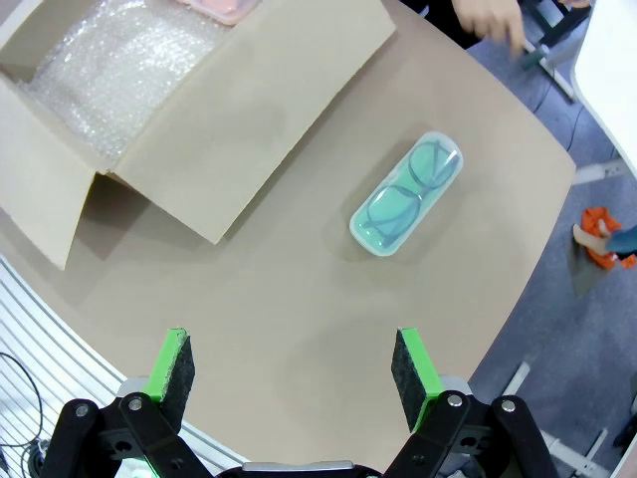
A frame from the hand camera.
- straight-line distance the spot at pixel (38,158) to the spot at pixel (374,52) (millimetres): 402
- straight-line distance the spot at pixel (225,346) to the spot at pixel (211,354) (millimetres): 19
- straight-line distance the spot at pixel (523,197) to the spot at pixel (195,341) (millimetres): 453
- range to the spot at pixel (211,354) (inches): 14.7
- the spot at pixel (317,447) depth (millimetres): 387
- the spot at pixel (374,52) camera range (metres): 0.409
